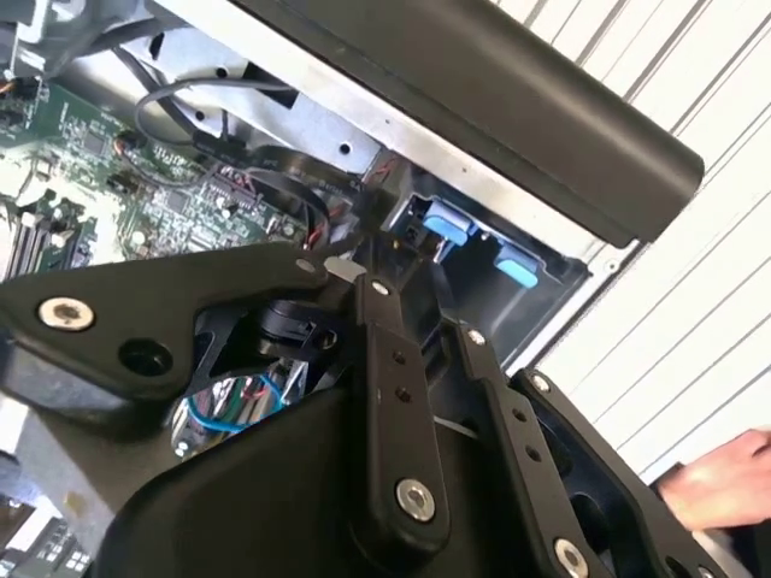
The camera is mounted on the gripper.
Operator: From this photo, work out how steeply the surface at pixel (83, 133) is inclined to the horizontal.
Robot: approx. 4 deg
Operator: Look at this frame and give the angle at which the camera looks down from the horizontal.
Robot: approx. 62 deg
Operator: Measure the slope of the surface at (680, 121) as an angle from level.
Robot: approx. 0 deg
